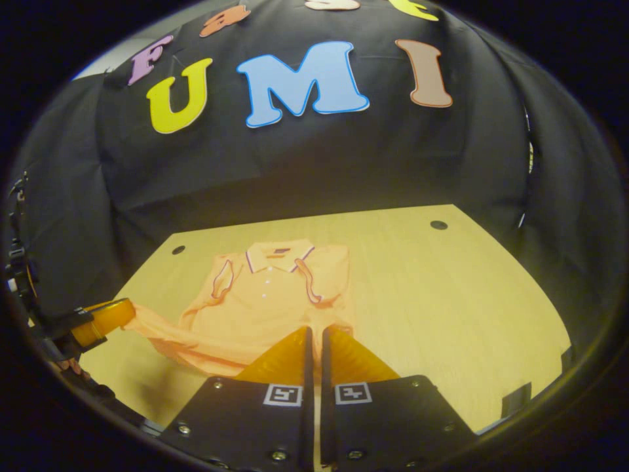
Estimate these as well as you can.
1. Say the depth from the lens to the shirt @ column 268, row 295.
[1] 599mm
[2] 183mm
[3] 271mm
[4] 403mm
4
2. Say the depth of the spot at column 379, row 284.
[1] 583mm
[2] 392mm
2
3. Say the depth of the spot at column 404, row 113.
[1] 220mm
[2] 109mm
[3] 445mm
3
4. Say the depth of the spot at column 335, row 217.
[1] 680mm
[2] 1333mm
1
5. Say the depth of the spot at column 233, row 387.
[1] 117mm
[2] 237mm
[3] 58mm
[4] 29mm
3
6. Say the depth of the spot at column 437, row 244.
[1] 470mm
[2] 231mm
1
